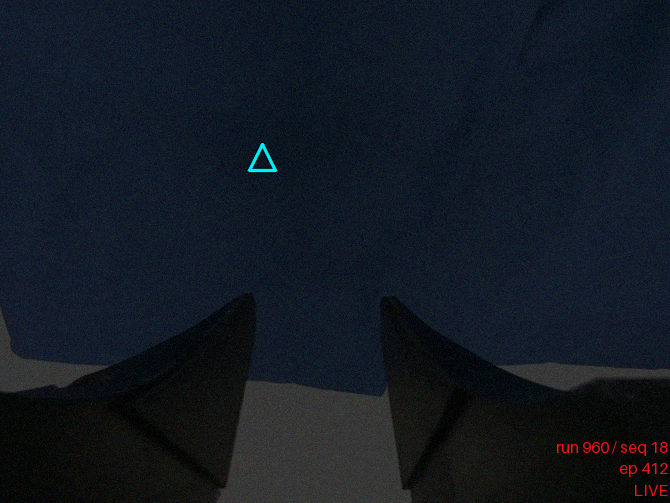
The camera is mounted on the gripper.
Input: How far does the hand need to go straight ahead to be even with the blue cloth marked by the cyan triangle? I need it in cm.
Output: Around 8.1cm forward.
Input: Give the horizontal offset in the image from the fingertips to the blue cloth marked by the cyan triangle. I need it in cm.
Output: Probably 3.0cm left.
